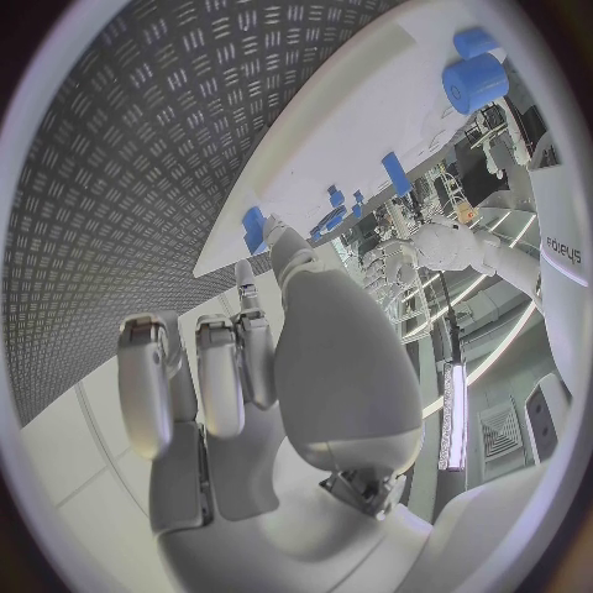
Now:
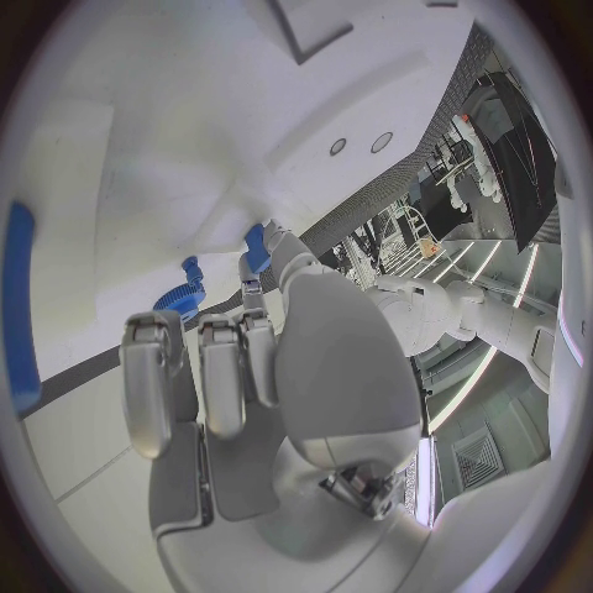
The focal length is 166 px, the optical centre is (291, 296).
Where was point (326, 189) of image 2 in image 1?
[406, 167]
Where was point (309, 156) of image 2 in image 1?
[409, 157]
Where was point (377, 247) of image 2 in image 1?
[419, 204]
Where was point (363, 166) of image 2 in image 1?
[423, 156]
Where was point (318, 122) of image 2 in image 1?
[416, 148]
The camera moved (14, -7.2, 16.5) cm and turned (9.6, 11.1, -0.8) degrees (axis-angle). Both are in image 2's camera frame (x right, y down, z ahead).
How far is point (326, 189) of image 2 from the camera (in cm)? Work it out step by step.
In image 1: (406, 167)
Lens distortion: too large to triangulate
Estimated depth ~ 14.8 cm
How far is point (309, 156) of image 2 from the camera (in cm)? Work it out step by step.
In image 1: (409, 157)
Lens distortion: too large to triangulate
Estimated depth ~ 9.1 cm
